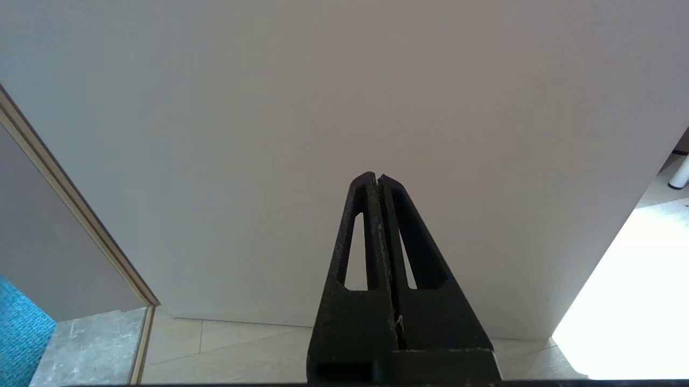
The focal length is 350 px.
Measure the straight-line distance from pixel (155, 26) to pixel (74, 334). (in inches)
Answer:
37.0 inches
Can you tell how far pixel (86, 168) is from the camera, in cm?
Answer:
58.9 centimetres
